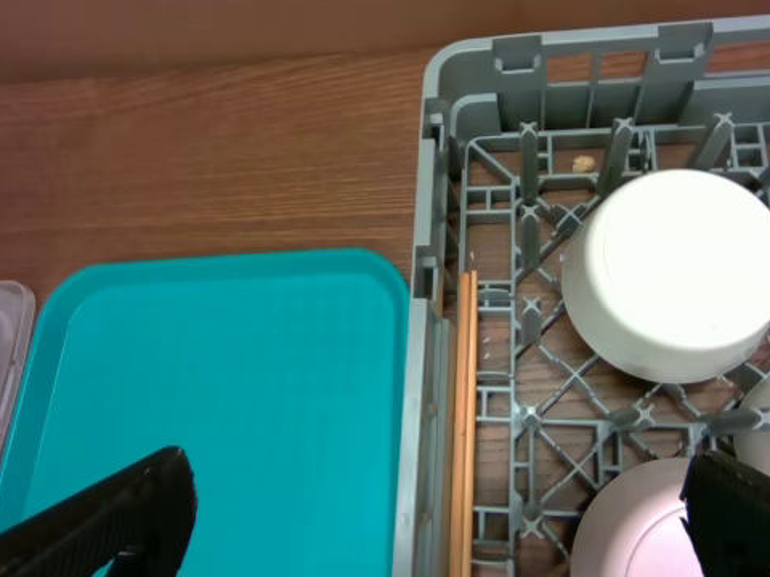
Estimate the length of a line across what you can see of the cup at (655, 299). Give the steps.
Actual span ≈ 11.0 cm
Endpoints: (599, 355), (756, 199)
Span in pixels = √((756 - 599)² + (355 - 199)²) = 221 px
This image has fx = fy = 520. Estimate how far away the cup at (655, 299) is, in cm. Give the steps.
Depth = focal length · actual span / span in pixels = 520 · 11.0 / 221 = 25.9 cm
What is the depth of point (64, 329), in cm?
41.2
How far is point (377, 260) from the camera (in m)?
0.371
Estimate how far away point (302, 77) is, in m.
0.460
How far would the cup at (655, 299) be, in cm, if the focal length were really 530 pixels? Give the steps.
Depth = focal length · actual span / span in pixels = 530 · 11.0 / 221 = 26.4 cm
